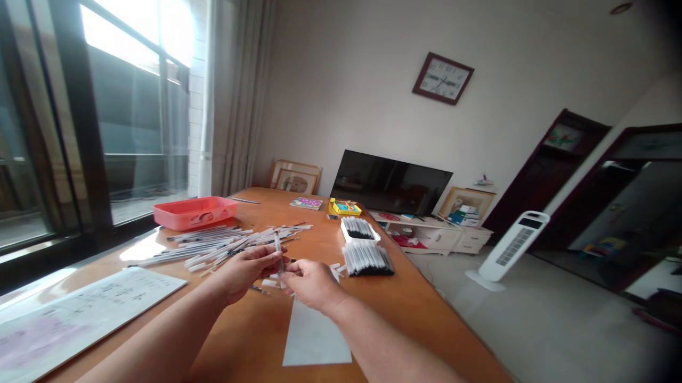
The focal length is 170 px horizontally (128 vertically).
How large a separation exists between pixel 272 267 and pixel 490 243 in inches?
126.55

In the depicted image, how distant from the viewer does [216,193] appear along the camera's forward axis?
1.148 meters

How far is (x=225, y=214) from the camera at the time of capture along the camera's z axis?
0.622 m

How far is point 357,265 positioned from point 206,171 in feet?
4.000

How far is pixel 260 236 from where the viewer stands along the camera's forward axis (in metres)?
0.564

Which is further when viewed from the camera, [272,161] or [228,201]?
[272,161]

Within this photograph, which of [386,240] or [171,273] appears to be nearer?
[171,273]

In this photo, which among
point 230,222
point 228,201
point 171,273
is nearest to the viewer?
point 171,273

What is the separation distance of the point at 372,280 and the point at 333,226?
36.9 cm

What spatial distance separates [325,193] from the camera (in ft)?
5.985

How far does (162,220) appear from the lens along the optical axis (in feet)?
1.700

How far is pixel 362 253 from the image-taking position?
526 millimetres

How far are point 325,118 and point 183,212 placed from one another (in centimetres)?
173.5

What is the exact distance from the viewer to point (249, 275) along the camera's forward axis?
0.280 m

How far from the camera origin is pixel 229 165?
1.148m

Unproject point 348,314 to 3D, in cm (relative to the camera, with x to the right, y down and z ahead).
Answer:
(0.7, 21.6, 23.4)

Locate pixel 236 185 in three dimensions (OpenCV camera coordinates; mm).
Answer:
(-796, -109, 1271)

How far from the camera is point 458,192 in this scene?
2.483 metres

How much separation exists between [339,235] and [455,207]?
7.757 ft

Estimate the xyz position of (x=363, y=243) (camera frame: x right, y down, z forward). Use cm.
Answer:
(7.2, 21.4, 57.5)

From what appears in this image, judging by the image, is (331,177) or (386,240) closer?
(386,240)

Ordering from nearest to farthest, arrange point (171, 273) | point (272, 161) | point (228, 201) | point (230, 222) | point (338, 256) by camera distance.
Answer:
point (171, 273), point (338, 256), point (230, 222), point (228, 201), point (272, 161)

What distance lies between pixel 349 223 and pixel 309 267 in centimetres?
41.1
